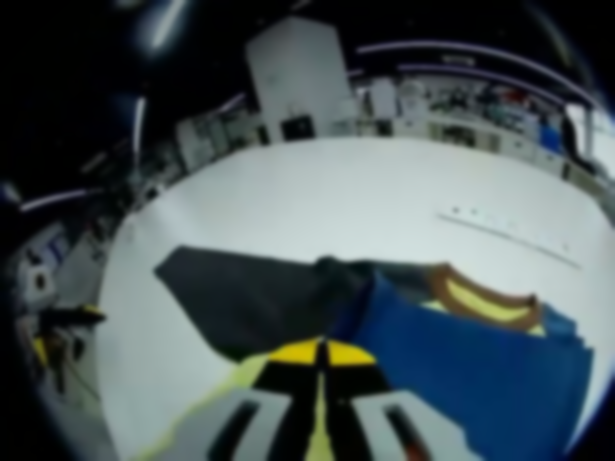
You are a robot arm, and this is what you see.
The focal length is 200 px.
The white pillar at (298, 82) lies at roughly 2003 mm from the camera.
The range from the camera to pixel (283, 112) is 2324 mm.
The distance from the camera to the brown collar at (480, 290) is 151 mm.
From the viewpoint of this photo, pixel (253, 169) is 718 mm away.
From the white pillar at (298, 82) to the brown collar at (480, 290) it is 2898 mm.
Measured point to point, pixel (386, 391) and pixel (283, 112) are 2987 mm apart.
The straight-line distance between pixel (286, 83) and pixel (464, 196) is 2787 mm.
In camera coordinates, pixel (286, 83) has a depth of 2037 mm.
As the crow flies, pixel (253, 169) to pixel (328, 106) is 2283 mm.
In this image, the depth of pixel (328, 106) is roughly 2297 mm.
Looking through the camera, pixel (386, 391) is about 61 mm away.
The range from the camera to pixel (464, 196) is 297 mm.
